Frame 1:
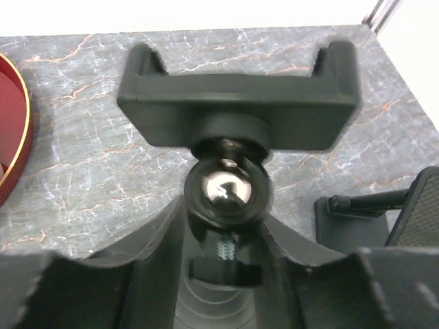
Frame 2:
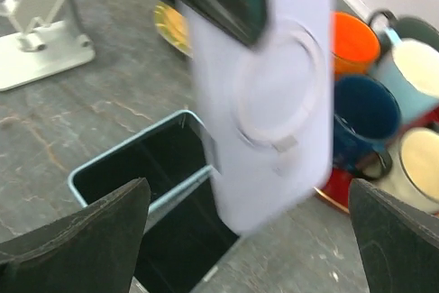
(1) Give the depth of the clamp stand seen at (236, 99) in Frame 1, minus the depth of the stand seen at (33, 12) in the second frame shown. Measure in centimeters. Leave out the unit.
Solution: -24.8
